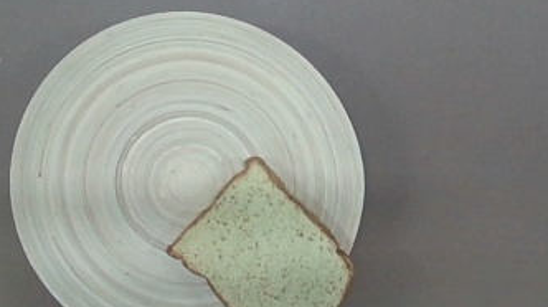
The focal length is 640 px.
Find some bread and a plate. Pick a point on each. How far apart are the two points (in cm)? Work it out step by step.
Bread: pixel (266, 255), depth ≈ 55.2 cm
Plate: pixel (155, 109), depth ≈ 55.7 cm
Gap in the image plane ≈ 15.8 cm
Depth gap = 55.7 - 55.2 = 0.5 cm
Distance = √(gap in the image plane² + depth gap²) = √(15.8² + 0.5²) = 15.8 cm
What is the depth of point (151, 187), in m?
0.57
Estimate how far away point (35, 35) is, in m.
0.55
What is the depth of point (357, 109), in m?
0.58
